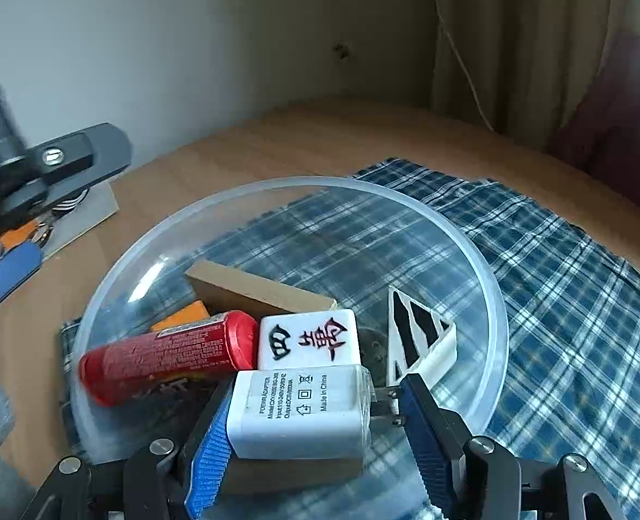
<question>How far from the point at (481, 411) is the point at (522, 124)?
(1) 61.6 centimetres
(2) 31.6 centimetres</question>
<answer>1</answer>
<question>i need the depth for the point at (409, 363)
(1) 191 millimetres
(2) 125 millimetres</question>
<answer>2</answer>
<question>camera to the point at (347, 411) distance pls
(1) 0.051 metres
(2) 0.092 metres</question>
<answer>2</answer>
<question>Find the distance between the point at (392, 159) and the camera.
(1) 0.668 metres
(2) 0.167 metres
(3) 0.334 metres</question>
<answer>3</answer>
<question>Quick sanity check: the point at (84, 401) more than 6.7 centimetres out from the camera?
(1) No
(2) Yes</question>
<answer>2</answer>
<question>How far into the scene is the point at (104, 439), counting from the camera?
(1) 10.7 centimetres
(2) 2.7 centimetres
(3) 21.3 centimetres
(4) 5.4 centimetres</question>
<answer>1</answer>
